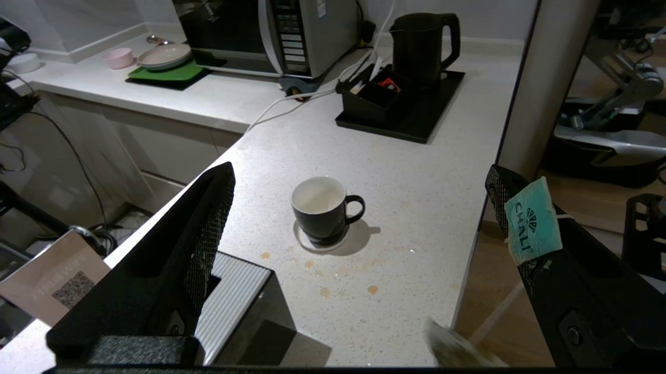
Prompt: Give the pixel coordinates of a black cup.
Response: <320, 208>

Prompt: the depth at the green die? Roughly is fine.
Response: This photo doesn't show any green die.

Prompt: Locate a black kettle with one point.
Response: <418, 43>

